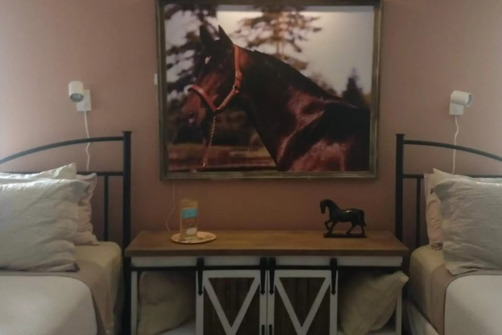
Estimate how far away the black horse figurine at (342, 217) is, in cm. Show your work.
Edge pixels: (320, 212), (364, 212)
Real size ~ 20.4 cm
Size in pixels = 364 - 320 = 44 px
Focal length ~ 530 px
Distance from the camera = focal length * real size / size in pixels = 530 * 20.4 / 44 = 245.7 cm
